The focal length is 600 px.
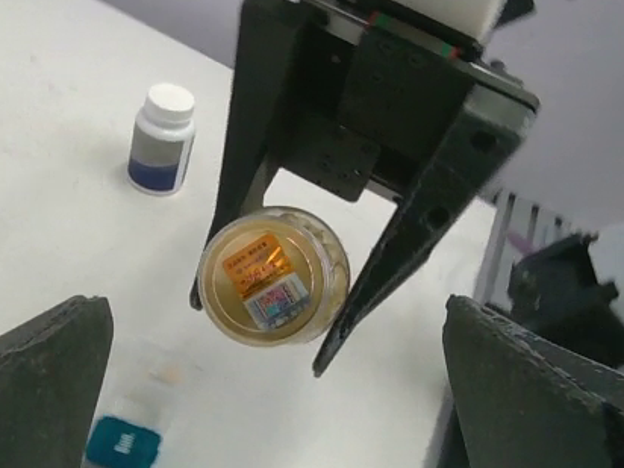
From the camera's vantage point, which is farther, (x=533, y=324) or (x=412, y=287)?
(x=412, y=287)

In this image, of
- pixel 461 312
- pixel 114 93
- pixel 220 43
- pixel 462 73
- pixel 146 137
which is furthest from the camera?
pixel 220 43

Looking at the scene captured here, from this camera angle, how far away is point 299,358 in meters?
0.440

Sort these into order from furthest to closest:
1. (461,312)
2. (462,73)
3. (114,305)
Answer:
(114,305), (462,73), (461,312)

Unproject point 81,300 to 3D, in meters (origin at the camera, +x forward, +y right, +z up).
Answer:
(0.132, -0.053, -0.015)

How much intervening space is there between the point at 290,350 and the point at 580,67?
421mm

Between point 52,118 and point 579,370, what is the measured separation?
536mm

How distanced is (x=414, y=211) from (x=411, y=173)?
43 mm

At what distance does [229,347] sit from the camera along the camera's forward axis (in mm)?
426

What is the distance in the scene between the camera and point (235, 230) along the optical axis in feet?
0.584

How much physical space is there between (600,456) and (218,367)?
1.164ft

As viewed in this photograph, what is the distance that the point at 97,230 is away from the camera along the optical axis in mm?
459

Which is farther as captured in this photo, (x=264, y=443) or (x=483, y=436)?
(x=264, y=443)

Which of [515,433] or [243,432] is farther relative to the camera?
[243,432]

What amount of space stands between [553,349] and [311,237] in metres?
0.088

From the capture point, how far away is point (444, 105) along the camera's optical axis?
201mm

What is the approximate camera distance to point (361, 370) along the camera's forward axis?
45.2cm

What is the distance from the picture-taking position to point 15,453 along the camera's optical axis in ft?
0.310

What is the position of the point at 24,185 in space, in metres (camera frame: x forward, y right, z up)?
(0.466, -0.233, 0.039)

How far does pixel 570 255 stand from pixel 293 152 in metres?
0.228

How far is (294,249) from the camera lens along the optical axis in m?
0.176

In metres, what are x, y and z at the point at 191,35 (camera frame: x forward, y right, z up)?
(0.747, -0.154, 0.252)

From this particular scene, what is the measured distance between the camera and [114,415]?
339mm
